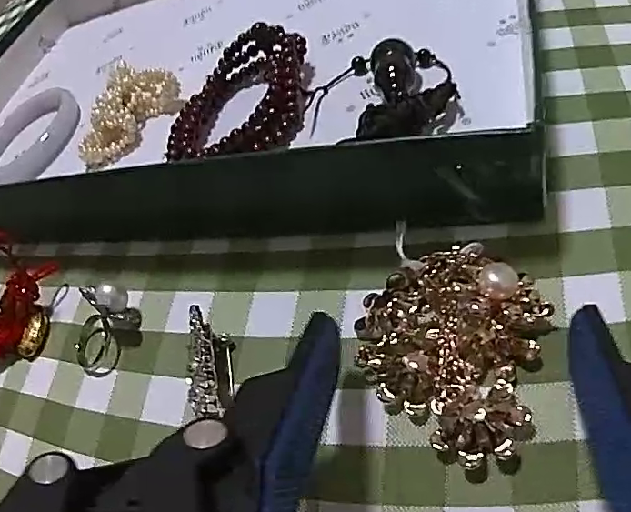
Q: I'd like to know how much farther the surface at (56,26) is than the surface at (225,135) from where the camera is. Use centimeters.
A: 15.1 cm
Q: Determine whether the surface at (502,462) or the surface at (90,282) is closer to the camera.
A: the surface at (502,462)
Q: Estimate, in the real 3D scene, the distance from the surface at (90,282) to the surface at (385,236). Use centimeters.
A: 10.9 cm
